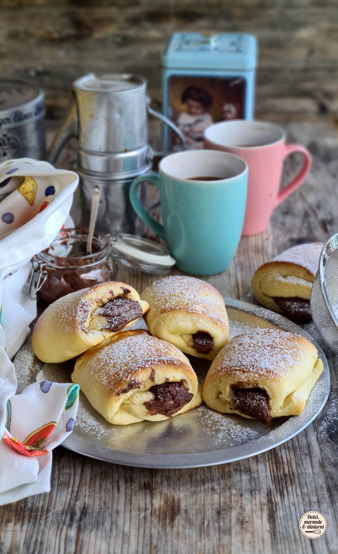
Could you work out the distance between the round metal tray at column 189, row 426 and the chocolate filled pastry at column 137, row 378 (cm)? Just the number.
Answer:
6.2
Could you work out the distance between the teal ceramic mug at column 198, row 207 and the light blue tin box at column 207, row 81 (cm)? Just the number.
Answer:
27.2
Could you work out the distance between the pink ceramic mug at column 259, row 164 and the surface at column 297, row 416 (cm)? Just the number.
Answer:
33.7
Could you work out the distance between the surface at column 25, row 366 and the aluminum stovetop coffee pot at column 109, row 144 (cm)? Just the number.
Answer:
27.8
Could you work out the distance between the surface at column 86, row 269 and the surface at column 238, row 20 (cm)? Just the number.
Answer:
70.8
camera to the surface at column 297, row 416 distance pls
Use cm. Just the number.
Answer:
69.5
